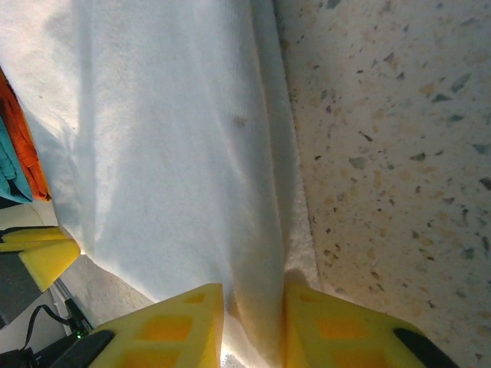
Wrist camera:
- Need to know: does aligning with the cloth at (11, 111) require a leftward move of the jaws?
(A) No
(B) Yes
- (B) Yes
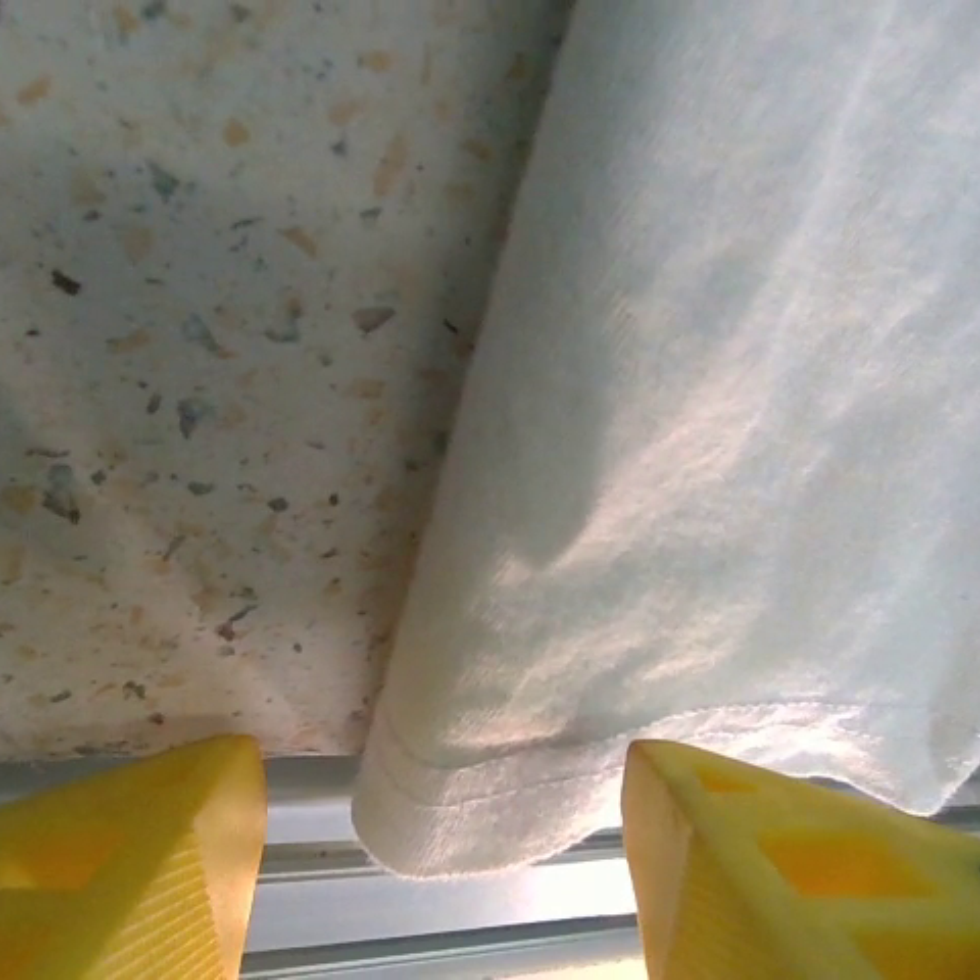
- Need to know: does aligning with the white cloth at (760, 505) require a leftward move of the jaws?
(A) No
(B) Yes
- (A) No
